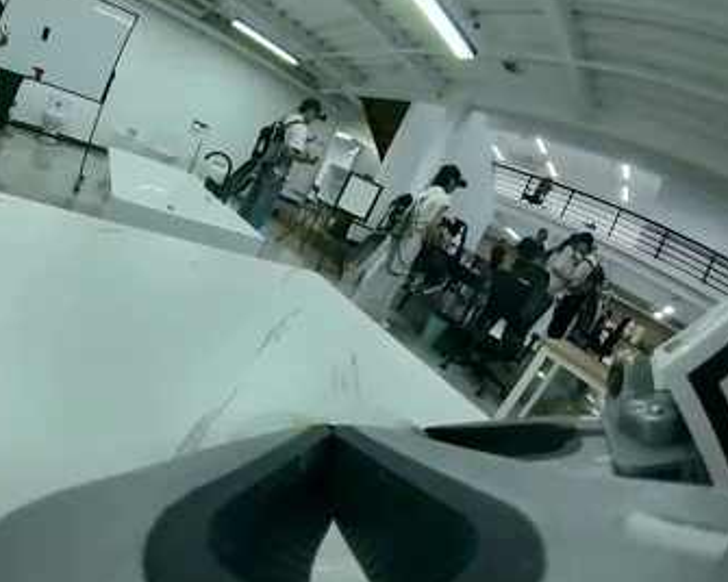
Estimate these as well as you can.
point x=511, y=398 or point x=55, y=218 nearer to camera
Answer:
point x=55, y=218
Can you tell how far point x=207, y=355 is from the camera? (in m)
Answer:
~0.30 meters
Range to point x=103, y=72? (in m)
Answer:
~2.01 meters
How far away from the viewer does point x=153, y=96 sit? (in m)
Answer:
~3.67 meters
